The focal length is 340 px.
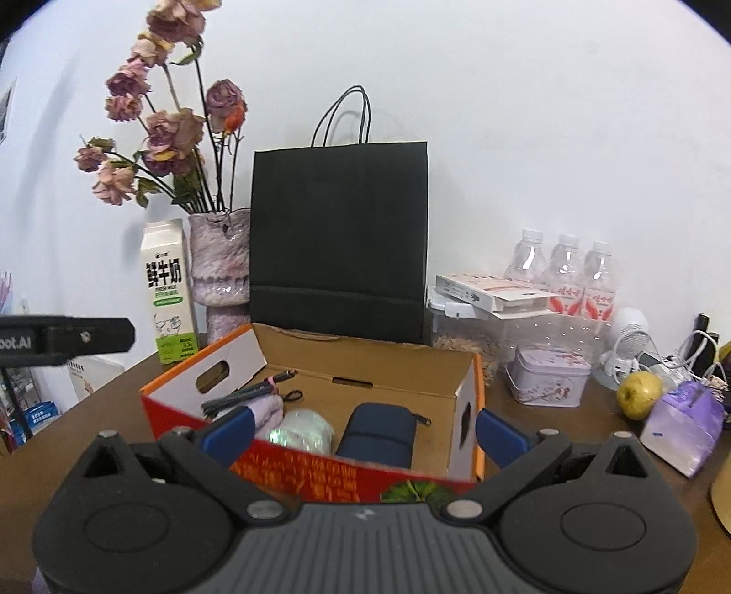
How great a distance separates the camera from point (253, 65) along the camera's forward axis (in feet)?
1.511

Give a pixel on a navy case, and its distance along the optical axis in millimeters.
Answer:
(379, 433), 320 millimeters

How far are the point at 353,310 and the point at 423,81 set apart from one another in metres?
0.381

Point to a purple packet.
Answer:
(684, 425)

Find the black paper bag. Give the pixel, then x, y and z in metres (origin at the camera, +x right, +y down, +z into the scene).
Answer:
(337, 236), at (-0.038, -0.121, 0.430)

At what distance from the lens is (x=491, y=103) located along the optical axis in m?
0.413

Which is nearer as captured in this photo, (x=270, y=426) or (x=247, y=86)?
(x=270, y=426)

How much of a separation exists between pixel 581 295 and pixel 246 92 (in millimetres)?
666

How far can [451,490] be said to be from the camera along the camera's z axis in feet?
0.700

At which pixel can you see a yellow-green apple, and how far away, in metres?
(639, 395), 0.334 metres

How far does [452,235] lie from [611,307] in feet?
0.913

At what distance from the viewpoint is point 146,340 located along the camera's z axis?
0.729m

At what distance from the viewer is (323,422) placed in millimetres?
296

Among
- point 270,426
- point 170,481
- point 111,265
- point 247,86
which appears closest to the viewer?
point 170,481

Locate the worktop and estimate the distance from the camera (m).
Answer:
(91, 411), 0.351 m

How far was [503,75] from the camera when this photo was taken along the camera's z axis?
1.279 feet

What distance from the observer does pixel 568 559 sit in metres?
0.038

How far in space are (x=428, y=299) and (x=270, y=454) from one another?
0.285 m

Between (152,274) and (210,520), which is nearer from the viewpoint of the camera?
(210,520)

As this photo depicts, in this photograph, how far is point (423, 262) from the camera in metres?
0.405

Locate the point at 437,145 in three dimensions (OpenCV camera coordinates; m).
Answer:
(0.108, -0.281, 0.459)

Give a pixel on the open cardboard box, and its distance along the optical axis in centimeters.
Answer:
[375,366], 45.2 centimeters

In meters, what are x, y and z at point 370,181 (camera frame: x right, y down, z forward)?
(0.005, -0.184, 0.395)
